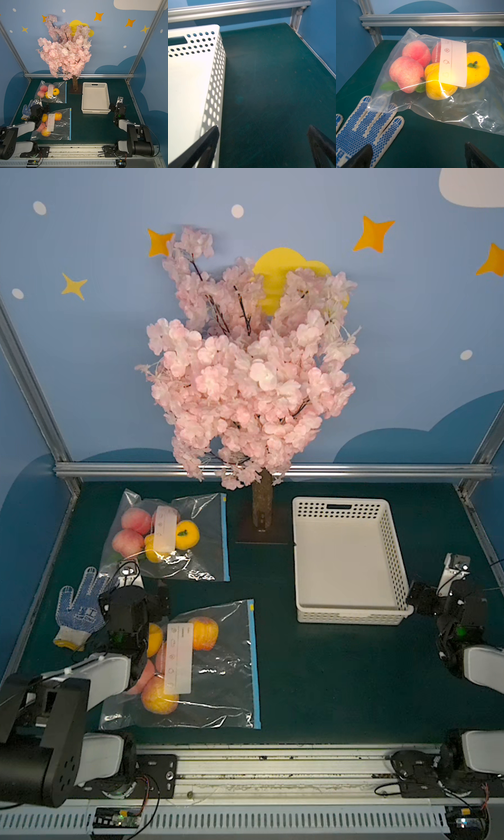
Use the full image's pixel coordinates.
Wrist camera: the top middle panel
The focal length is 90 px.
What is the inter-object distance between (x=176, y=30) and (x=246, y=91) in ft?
0.72

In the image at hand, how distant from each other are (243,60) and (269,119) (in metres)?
0.17

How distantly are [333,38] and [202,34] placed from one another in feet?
1.21

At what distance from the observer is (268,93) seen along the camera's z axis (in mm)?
212

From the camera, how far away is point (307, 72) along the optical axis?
237 mm

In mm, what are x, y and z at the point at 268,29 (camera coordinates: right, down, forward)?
(68, -215, 380)

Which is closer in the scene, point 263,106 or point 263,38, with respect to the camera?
point 263,106

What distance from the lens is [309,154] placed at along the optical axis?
14.6 cm

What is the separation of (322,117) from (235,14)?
0.38m

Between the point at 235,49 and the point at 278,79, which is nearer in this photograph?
the point at 278,79

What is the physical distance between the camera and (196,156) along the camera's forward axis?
0.07 meters

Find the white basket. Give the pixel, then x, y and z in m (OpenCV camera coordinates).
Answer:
(214, 87), at (-0.063, 0.005, 0.171)

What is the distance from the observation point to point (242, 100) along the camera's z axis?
208 millimetres

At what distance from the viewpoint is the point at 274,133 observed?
0.546ft

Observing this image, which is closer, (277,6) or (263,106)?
(263,106)

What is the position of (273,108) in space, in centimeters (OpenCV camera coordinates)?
(4.6, 4.5, 19.2)

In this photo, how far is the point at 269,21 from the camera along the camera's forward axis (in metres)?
0.39

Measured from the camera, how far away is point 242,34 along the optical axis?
0.37m
